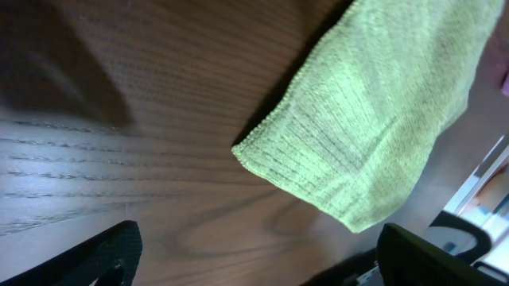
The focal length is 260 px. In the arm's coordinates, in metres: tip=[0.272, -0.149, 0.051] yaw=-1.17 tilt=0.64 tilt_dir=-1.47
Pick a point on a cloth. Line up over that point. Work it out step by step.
Cloth: pixel (338, 146)
Where the gripper would land: (184, 146)
Error right in the image ≈ 0.124 m
Error up in the image ≈ -0.047 m
Image right, in the arm's axes = (cos(yaw), sin(yaw)) = (cos(-1.17), sin(-1.17)) = (0.390, -0.921)
Image up, in the arm's axes = (-sin(yaw), cos(yaw)) = (0.921, 0.390)
Move = error right × image right + error up × image up = 0.124 × (0.390, -0.921) + (-0.047) × (0.921, 0.390) = (0.005, -0.133) m
New position = tip + move = (0.272, -0.149) + (0.005, -0.133) = (0.277, -0.282) m
Distance to move = √(0.005² + (-0.133)²) = 0.133 m
Already lined up (within 0.02 m)? 0.133 ≥ 0.02, so no
